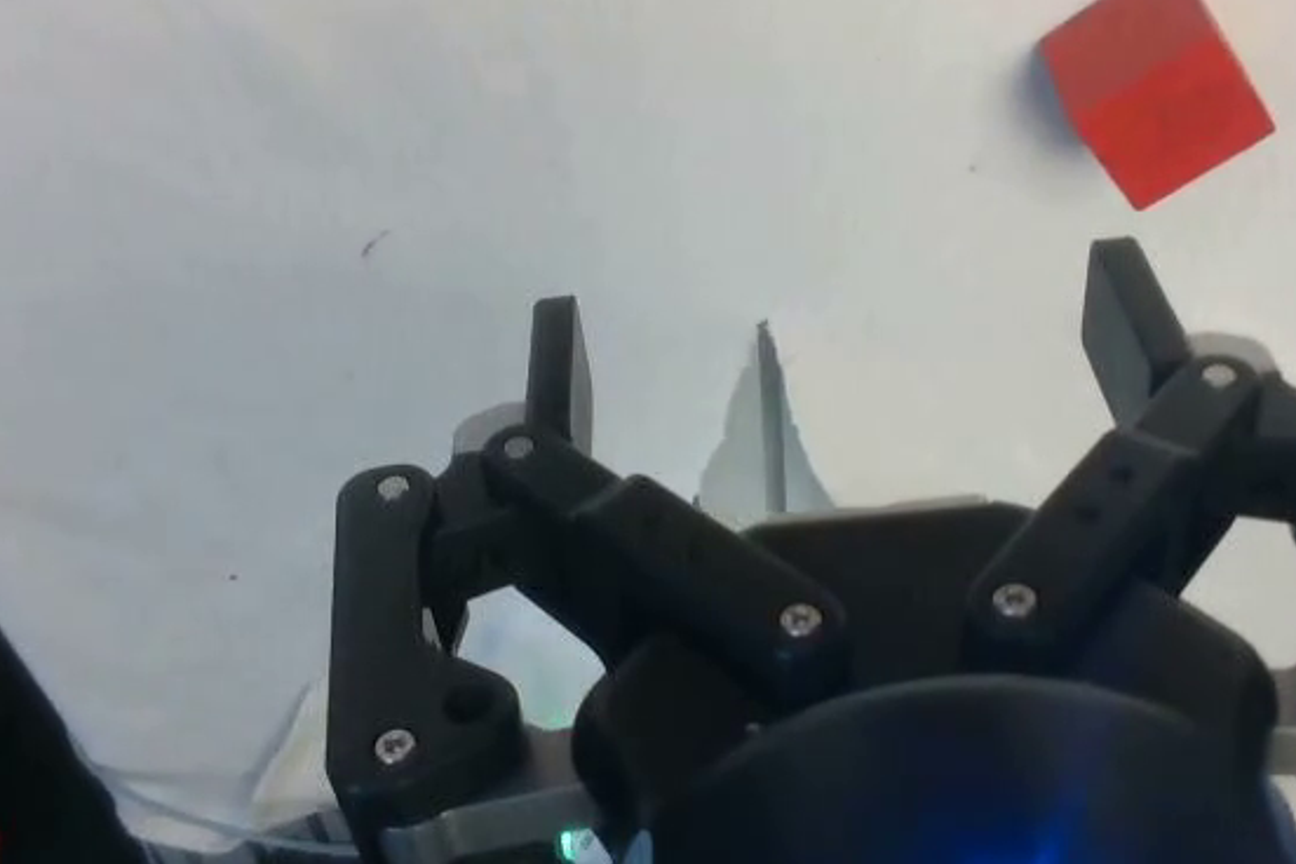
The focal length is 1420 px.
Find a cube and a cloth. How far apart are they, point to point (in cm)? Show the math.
Cube: pixel (1153, 83), depth ≈ 44.4 cm
Cloth: pixel (376, 146), depth ≈ 51.2 cm
Difference across the image ≈ 25.3 cm
Depth difference = 51.2 − 44.4 = 6.8 cm
Distance = √(difference across the image² + depth difference²) = √(25.3² + 6.8²) = 26.2 cm
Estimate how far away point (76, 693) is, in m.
0.749
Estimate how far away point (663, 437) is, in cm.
61.9
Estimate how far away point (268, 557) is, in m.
0.672
